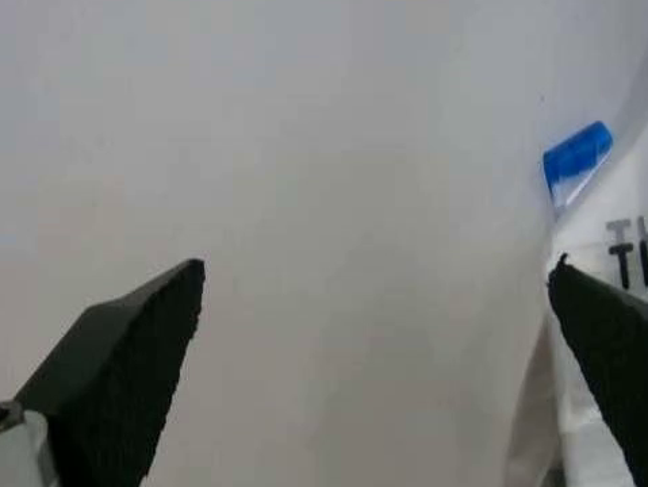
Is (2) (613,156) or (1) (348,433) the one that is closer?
(2) (613,156)

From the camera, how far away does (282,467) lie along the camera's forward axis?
541 mm

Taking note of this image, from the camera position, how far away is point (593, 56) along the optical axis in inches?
16.60

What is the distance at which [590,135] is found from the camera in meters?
0.423

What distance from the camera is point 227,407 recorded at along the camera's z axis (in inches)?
21.21

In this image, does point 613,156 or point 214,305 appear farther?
point 214,305

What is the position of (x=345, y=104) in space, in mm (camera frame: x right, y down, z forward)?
(23, -108, 463)

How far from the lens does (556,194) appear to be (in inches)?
16.71

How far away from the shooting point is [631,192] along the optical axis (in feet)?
1.308

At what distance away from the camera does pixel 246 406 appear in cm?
53.5

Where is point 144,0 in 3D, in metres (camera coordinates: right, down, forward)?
(-0.189, -0.191, 0.477)

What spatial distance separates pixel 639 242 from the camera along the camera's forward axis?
0.396 meters

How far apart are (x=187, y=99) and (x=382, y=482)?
40.2 centimetres

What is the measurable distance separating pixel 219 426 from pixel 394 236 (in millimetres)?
281

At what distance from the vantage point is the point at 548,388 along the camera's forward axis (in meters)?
0.432

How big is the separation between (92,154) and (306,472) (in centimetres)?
37.8

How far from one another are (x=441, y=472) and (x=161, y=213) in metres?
0.400

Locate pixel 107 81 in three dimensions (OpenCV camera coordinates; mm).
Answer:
(-238, -133, 497)

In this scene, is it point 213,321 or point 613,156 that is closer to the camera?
point 613,156

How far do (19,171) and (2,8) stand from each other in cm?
13.3

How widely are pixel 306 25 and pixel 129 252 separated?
0.283 meters
